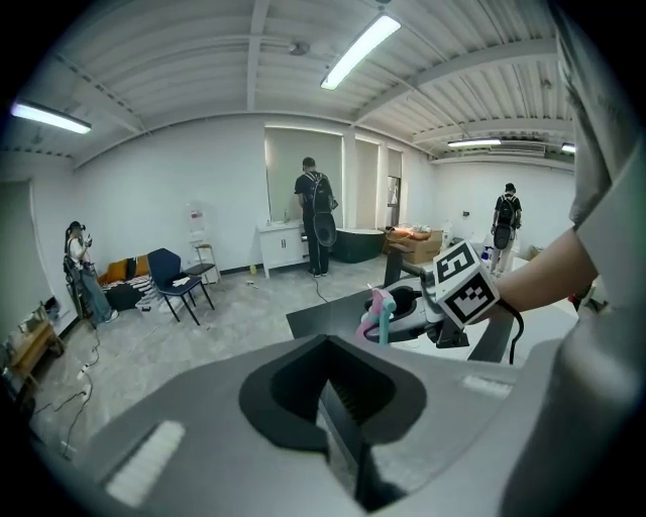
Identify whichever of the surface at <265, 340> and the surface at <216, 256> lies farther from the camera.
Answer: the surface at <216, 256>
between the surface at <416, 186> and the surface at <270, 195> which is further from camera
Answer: the surface at <416, 186>
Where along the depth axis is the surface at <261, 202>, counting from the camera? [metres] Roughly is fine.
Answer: around 2.3 m
